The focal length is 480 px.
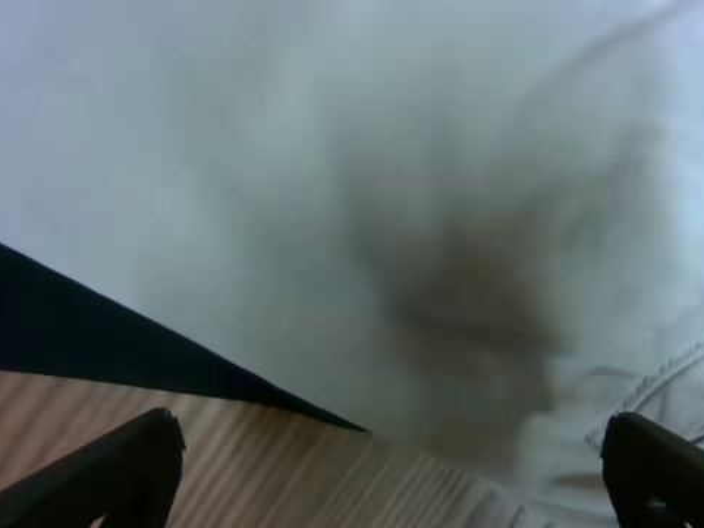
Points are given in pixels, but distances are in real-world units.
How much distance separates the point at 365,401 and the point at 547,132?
0.103 metres

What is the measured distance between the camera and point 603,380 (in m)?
0.147

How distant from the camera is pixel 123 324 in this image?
0.505 ft

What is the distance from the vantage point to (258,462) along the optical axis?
16.0 centimetres

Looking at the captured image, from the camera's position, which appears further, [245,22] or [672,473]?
[245,22]

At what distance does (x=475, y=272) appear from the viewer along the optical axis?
0.486ft

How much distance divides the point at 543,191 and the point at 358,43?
0.072 metres

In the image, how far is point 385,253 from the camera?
15.0 centimetres

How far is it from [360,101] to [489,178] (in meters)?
0.046

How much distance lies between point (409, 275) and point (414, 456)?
0.061m

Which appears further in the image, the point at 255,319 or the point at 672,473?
the point at 255,319

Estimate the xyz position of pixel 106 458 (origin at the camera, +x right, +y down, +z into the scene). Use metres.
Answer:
(-0.037, 0.029, 0.075)

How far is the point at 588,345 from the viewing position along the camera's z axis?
0.480ft

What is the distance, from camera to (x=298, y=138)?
0.483 feet

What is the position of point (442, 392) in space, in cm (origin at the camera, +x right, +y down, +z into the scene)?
(3.0, 4.2, 15.4)

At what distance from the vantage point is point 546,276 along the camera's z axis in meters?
0.146

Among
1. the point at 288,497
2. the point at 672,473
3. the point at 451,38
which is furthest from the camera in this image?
the point at 288,497

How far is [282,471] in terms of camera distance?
0.160 meters

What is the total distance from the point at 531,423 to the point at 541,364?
0.77 inches

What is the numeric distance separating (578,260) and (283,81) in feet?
0.350

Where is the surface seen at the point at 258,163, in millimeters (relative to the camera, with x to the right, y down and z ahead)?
(-28, -31, 149)

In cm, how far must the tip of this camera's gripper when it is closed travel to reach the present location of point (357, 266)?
6.7

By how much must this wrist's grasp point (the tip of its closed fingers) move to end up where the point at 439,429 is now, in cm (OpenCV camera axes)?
(2.1, 2.0, 6.1)

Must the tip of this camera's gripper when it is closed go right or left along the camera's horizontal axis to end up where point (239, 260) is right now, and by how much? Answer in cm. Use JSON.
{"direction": "left", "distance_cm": 4.3}

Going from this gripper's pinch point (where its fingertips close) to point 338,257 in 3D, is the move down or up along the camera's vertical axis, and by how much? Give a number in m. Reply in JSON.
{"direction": "up", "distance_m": 0.037}

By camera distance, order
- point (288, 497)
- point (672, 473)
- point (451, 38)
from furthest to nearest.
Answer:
point (288, 497) > point (451, 38) > point (672, 473)
